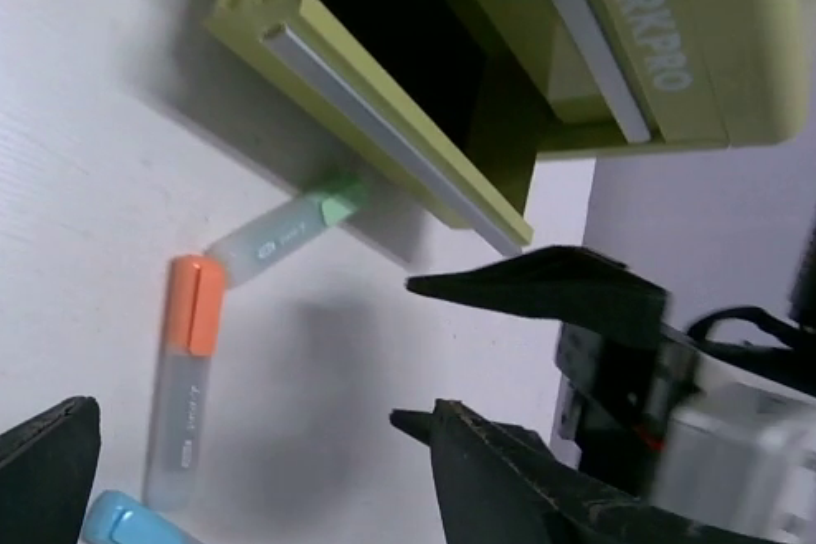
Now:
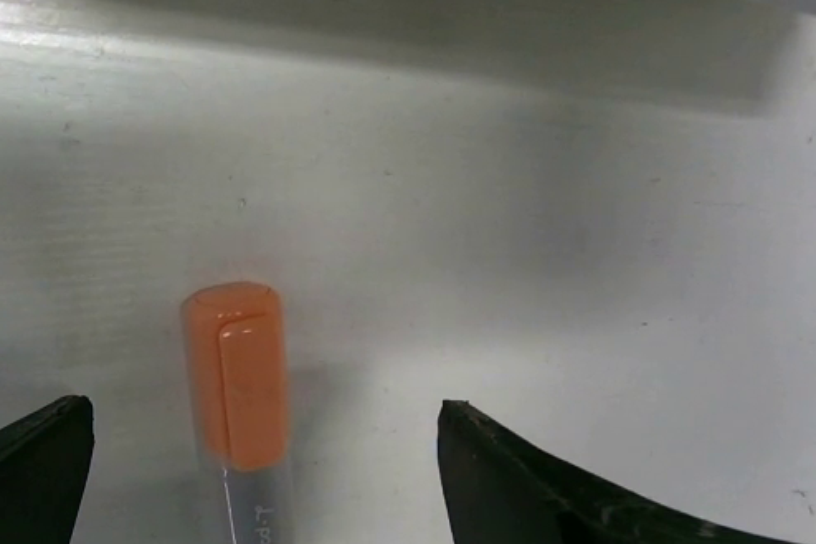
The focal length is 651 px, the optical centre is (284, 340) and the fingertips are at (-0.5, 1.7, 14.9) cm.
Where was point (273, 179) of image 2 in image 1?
[220, 213]
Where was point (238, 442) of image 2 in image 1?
[196, 333]
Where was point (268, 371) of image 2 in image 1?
[215, 305]
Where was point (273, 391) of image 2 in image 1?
[215, 319]
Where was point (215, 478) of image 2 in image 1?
[170, 366]
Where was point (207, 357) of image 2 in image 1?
[188, 285]
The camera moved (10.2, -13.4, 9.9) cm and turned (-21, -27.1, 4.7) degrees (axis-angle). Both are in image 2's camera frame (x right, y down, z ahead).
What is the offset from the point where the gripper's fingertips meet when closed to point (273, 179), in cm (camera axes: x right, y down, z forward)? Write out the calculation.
Match in image 1: (220, 213)
Lens distortion: small
With the camera's turn undone = (220, 213) rotated by (21, 27.1, -4.7) degrees = (535, -100)
Shift in y = -100 - 179 = -279 px
Pixels from centre = -100 - 340 = -440 px
Depth = (focal length · move down - pixels from centre · move ahead) / shift = (651 · (-13.4) - (-440) · 9.9) / (-279) = (-8723.4 - (-4356)) / (-279) = -4367.4 / (-279) = 15.7 cm
Right of the camera = (x - centre x) · depth / focal length = (273 - 284) · 15.7 / 651 = -0.3 cm
Down from the camera = (y - centre y) · depth / focal length = (179 - 340) · 15.7 / 651 = -3.9 cm
From the fingertips = (right, down, depth) - fingertips = (-0.3, -3.9, 15.7) - (-0.5, 1.7, 14.9) = (0.2, -5.6, 0.8) cm
Between the fingers? no
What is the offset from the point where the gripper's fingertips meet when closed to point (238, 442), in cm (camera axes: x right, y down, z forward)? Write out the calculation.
Match in image 1: (196, 333)
Lens distortion: small
With the camera's turn undone = (196, 333) rotated by (21, 27.1, -4.7) degrees = (511, 65)
Shift in y = 65 - 442 = -377 px
Pixels from centre = 65 - 340 = -275 px
Depth = (focal length · move down - pixels from centre · move ahead) / shift = (651 · (-13.4) - (-275) · 9.9) / (-377) = (-8723.4 - (-2722.5)) / (-377) = -6000.9 / (-377) = 15.9 cm
Right of the camera = (x - centre x) · depth / focal length = (238 - 284) · 15.9 / 651 = -1.1 cm
Down from the camera = (y - centre y) · depth / focal length = (442 - 340) · 15.9 / 651 = 2.5 cm
From the fingertips = (right, down, depth) - fingertips = (-1.1, 2.5, 15.9) - (-0.5, 1.7, 14.9) = (-0.6, 0.8, 1.0) cm
Between the fingers? maybe
